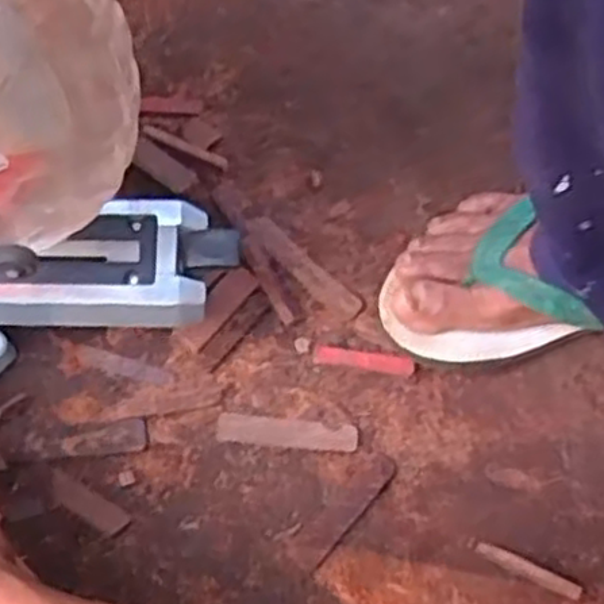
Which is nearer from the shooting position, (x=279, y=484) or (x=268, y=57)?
(x=279, y=484)

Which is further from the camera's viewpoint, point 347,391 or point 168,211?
point 347,391

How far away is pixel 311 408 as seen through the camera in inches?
22.75

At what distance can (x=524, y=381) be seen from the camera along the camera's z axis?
596 millimetres

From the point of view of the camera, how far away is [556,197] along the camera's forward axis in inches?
17.29

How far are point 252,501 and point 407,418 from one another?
11.6cm

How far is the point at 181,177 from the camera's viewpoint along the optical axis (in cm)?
62.5

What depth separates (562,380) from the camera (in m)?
0.598

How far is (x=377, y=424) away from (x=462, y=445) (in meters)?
0.056

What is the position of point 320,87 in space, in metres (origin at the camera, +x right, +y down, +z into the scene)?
(0.011, -0.148, 0.661)

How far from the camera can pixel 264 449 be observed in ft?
1.854

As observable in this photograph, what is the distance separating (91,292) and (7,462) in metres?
0.126

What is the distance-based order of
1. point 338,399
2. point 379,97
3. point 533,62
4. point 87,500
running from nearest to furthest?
point 533,62, point 87,500, point 338,399, point 379,97

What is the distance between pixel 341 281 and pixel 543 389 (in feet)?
0.489

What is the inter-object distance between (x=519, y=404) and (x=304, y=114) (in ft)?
0.817

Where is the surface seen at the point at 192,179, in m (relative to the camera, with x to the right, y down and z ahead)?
(-0.076, -0.083, 0.627)

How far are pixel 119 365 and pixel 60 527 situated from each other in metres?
0.116

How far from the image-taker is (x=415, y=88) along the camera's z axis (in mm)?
669

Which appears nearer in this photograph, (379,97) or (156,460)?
(156,460)

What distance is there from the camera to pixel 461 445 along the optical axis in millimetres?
579

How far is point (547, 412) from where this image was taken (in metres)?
0.588

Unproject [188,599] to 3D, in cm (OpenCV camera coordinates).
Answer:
(-6.7, 17.9, 51.1)

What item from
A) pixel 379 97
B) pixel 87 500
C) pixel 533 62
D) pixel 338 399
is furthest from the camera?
pixel 379 97
